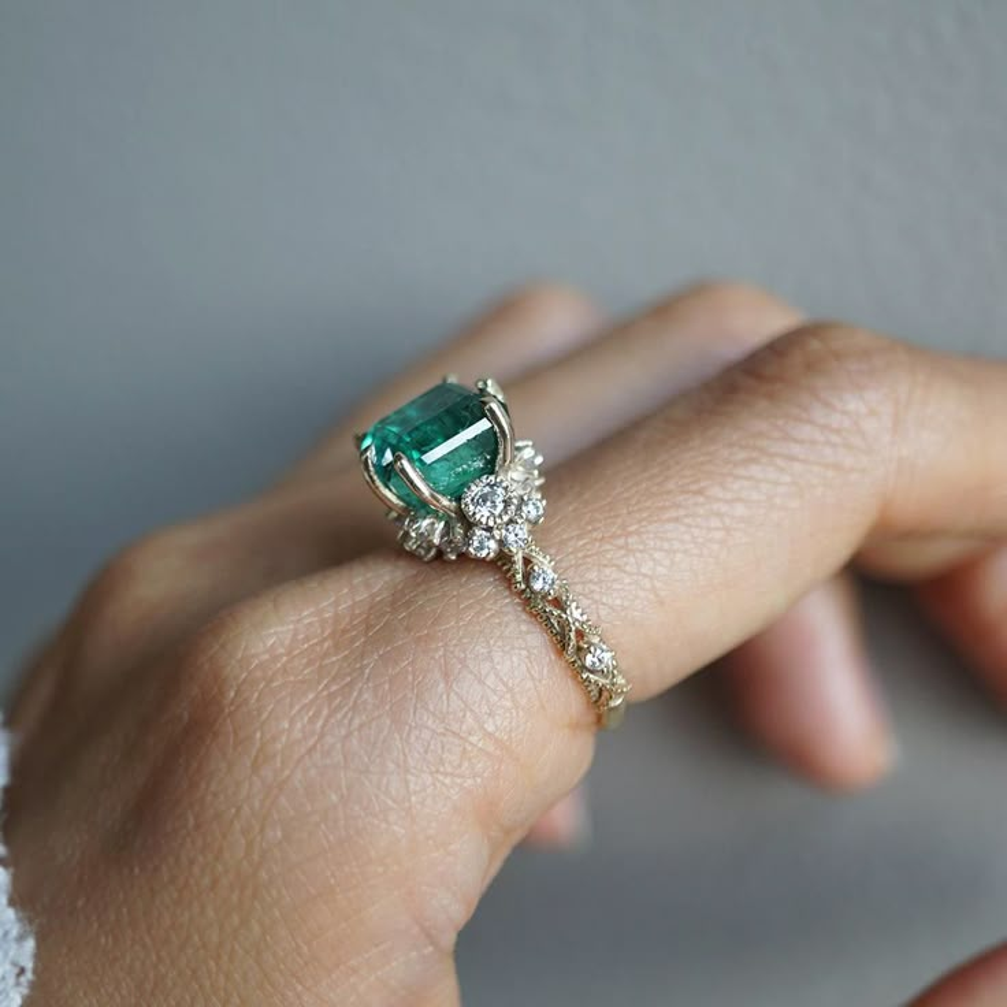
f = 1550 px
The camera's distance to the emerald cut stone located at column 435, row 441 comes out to 10 cm.
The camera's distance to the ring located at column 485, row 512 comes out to 10 cm.
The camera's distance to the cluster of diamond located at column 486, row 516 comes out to 10 cm.
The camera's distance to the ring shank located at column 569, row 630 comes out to 10 cm.
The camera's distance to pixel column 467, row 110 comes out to 14 cm.
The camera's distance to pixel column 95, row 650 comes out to 12 cm.
